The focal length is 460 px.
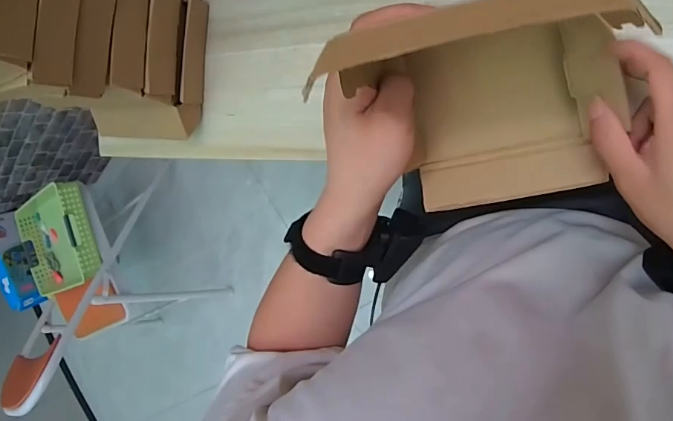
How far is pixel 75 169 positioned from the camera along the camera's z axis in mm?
1387

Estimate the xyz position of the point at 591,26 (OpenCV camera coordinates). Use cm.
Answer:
(16.2, -11.8, 24.5)

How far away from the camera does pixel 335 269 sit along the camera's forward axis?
1.182 feet

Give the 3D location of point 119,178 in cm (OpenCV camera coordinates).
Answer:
(-79.6, -8.7, 152.9)

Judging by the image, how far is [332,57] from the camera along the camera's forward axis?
216 millimetres

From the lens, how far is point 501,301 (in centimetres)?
28.4

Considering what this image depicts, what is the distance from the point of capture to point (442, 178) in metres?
0.346

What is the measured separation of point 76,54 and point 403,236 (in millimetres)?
292

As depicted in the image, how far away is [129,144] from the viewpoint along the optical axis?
1.582 ft

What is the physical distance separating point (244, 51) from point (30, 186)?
4.096 feet

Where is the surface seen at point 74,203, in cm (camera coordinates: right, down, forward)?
(-66.7, 0.6, 101.9)

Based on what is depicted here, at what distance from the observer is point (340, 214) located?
0.328 m

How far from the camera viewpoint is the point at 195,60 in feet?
1.342

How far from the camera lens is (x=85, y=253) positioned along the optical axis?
1.013m
